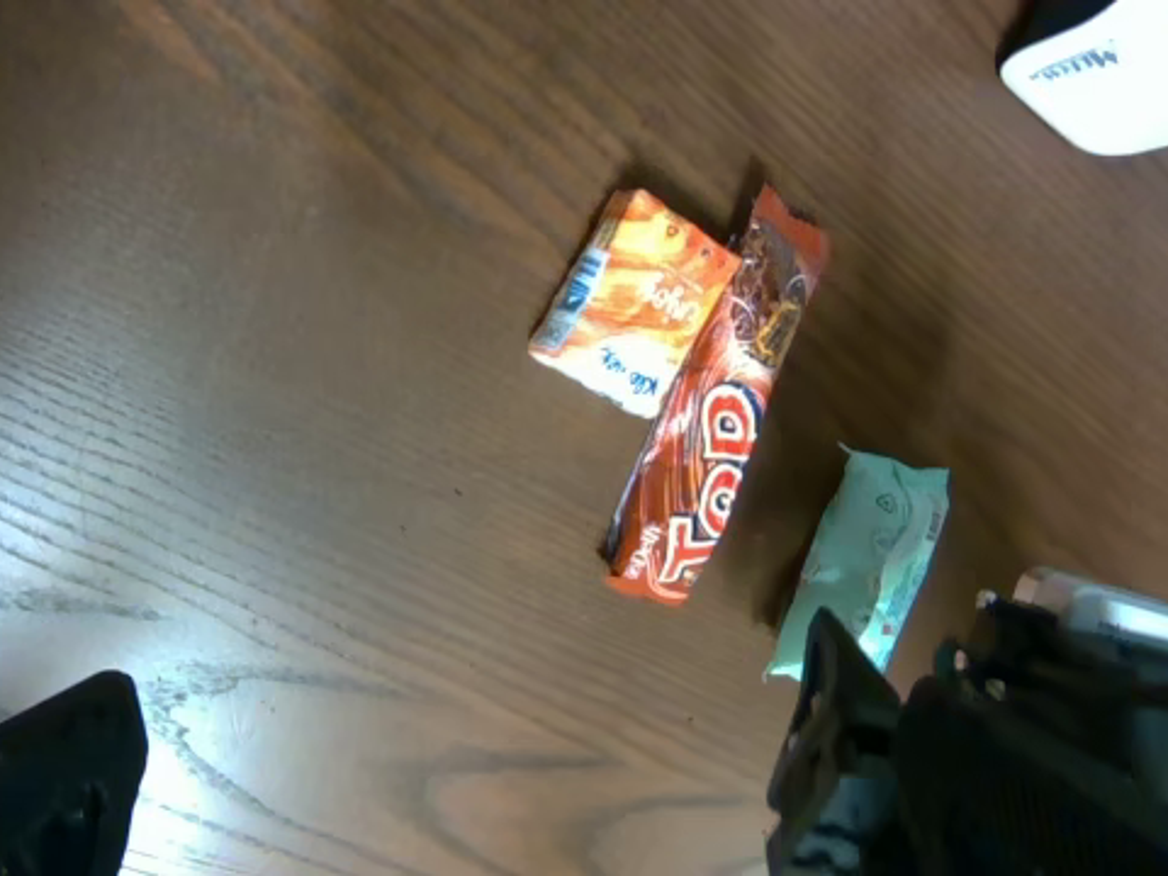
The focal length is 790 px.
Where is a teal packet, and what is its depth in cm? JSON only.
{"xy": [879, 531], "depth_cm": 36.5}
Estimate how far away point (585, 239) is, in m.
0.314
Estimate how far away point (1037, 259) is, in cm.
38.8
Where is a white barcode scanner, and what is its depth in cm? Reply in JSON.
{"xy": [1137, 71], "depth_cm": 31.9}
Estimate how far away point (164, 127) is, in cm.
26.0
